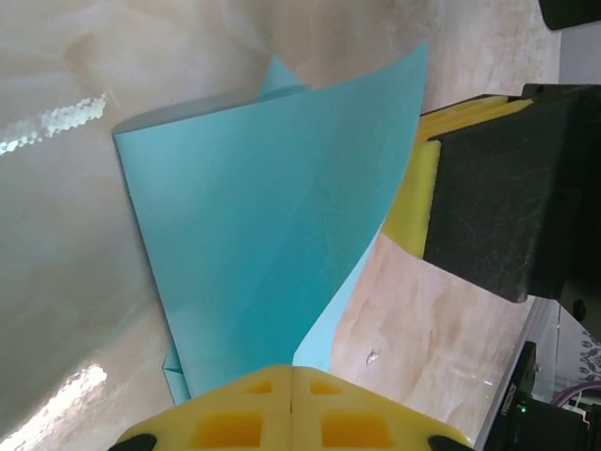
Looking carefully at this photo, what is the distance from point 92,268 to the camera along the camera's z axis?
3.63 inches

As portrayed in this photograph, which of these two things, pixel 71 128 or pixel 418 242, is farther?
pixel 418 242

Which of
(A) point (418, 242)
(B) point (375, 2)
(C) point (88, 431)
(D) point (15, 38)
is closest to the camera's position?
(D) point (15, 38)

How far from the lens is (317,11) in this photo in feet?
0.468

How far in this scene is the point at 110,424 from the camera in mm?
100

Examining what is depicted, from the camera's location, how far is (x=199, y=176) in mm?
96

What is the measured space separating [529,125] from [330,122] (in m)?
0.051

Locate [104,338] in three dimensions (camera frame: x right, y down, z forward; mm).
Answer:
(-44, 25, 96)

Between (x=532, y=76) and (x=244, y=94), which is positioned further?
(x=532, y=76)

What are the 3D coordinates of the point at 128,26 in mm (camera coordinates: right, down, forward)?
(-37, -42, 92)

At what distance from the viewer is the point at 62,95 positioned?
0.083 metres

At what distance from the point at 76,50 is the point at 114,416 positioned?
0.080 meters

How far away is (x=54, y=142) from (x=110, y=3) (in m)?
0.031

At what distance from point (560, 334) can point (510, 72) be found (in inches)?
22.50

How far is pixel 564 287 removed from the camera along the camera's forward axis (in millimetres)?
123

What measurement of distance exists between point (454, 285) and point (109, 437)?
0.777ft

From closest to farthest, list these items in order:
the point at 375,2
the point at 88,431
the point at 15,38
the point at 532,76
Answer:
the point at 15,38 → the point at 88,431 → the point at 375,2 → the point at 532,76

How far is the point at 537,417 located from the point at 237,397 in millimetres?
453

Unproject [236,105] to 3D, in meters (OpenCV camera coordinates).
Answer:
(-0.017, -0.033, 0.120)

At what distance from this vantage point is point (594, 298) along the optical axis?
11.5cm

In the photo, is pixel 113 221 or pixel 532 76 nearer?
pixel 113 221

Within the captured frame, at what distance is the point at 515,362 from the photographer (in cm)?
48.6

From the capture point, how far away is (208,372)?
104 mm
